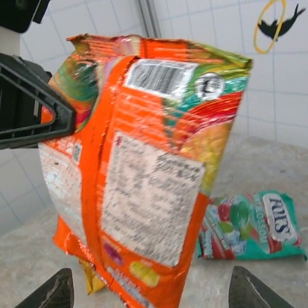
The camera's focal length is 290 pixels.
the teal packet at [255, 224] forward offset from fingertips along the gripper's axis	0.29 metres
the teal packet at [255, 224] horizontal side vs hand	right
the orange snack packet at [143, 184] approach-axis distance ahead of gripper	0.05 metres
